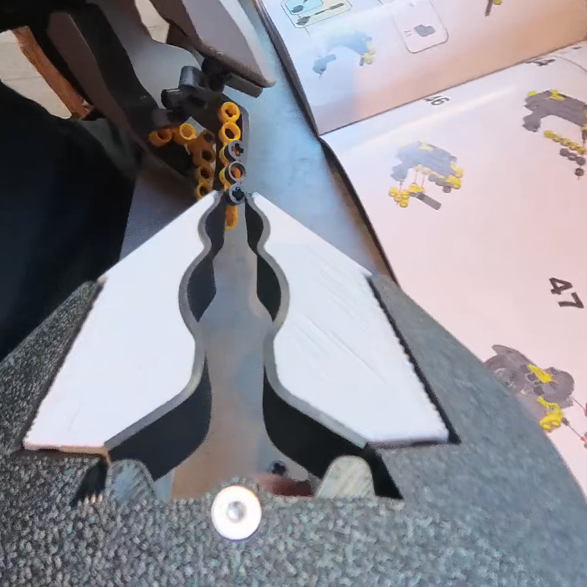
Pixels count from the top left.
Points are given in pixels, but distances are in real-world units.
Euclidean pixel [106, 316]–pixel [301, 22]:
18.6 centimetres
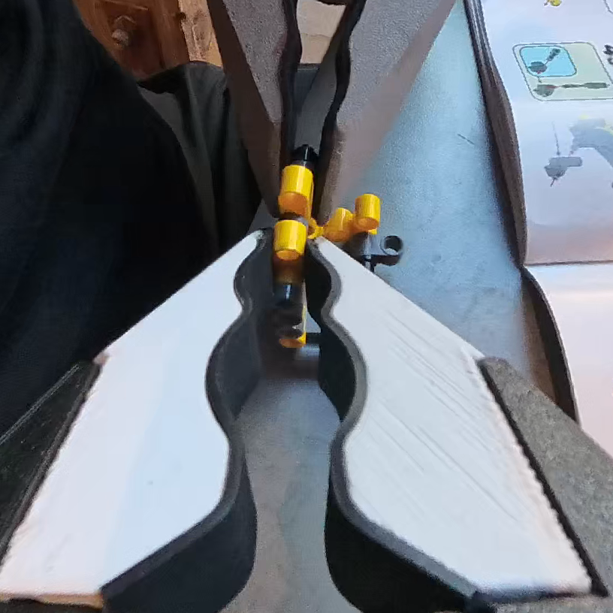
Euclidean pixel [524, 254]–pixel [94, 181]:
13.8 centimetres
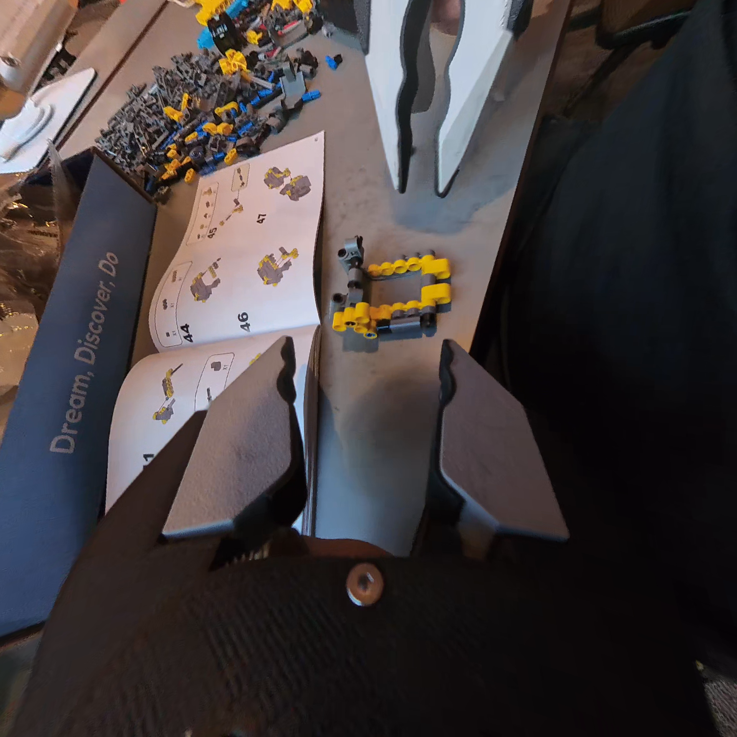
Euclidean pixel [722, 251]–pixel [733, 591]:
12.1 centimetres
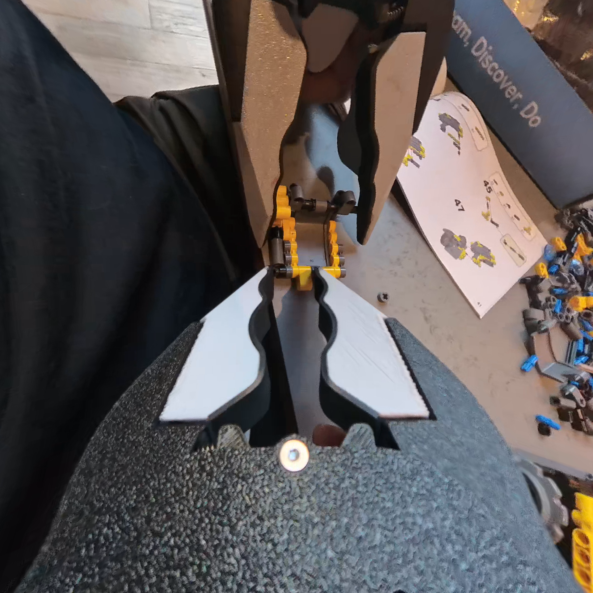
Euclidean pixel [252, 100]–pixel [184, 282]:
8.6 centimetres
